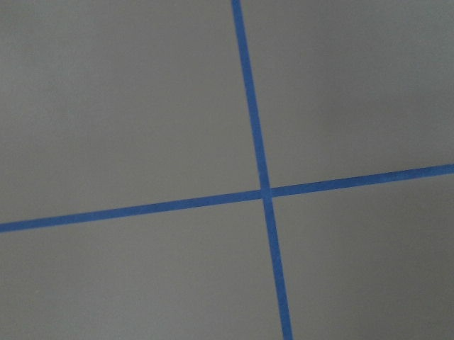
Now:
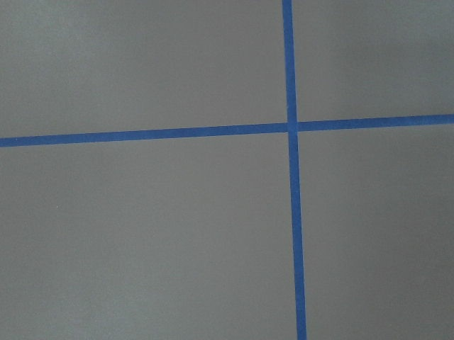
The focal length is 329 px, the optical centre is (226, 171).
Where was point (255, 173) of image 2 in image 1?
[232, 243]
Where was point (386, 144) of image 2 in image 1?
[363, 204]
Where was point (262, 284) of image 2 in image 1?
out of view
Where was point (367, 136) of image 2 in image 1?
[343, 196]
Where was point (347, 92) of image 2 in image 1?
[319, 154]
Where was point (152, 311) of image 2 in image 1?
out of view
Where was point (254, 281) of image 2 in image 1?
out of view
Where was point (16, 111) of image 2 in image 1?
out of view
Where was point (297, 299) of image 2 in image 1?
out of view
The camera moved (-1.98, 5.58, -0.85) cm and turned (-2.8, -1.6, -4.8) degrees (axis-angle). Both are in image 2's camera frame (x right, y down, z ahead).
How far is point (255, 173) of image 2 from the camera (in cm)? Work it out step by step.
Match in image 1: (232, 243)
Lens distortion: small
With the camera's turn undone = (232, 243) rotated by (2.8, 1.6, 4.8) degrees = (236, 227)
Parallax in y = 227 - 173 = 54 px
Pixels from centre = 227 - 171 = 56 px
Depth = (focal length * move down - pixels from centre * move ahead) / parallax = (329 * 5.58 - 56 * (-0.85)) / 54 = (1835.82 - (-47.6)) / 54 = 1883.42 / 54 = 34.9 cm
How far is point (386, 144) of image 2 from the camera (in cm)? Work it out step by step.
Match in image 1: (363, 204)
Lens distortion: small
With the camera's turn undone = (363, 204) rotated by (2.8, 1.6, 4.8) degrees = (371, 200)
Parallax in y = 200 - 144 = 56 px
Pixels from centre = 200 - 171 = 29 px
Depth = (focal length * move down - pixels from centre * move ahead) / parallax = (329 * 5.58 - 29 * (-0.85)) / 56 = (1835.82 - (-24.65)) / 56 = 1860.47 / 56 = 33.2 cm
